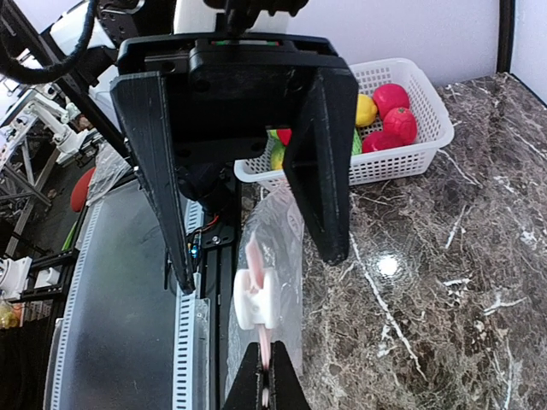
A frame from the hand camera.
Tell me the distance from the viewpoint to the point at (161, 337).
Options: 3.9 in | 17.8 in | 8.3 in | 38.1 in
17.8 in
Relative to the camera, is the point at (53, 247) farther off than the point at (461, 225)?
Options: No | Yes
Yes
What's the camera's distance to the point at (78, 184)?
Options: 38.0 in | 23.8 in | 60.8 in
60.8 in
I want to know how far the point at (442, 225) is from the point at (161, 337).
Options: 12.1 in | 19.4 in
19.4 in
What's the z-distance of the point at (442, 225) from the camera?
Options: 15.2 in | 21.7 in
15.2 in
